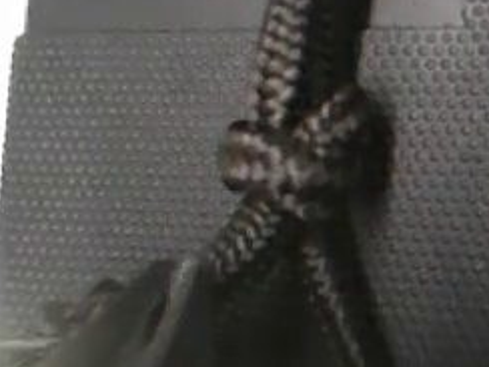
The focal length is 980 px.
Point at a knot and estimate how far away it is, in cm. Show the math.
Location: (307, 167)
Opposite edges: (230, 187), (377, 140)
Apparent size = √((377 − 230)² + (187 − 140)²) = 154 px
True size ≈ 2.0 cm
Distance = focal length × true size ÷ apparent size = 980 × 2.0 ÷ 154 = 12.7 cm
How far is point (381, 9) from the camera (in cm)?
13.3
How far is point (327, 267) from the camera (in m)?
0.13
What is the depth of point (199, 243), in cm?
13.8
